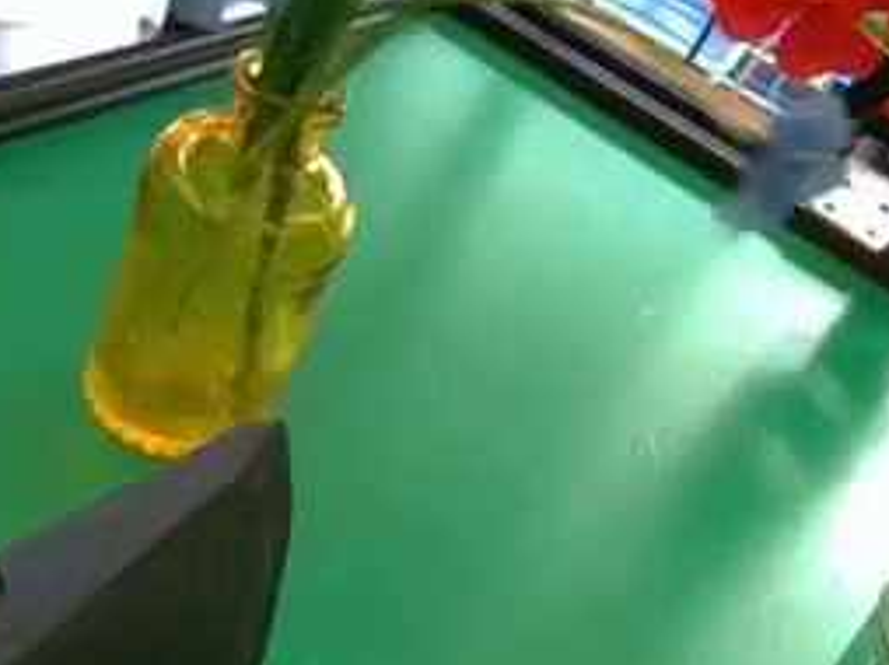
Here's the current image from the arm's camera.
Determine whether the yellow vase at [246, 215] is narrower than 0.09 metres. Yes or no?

Yes

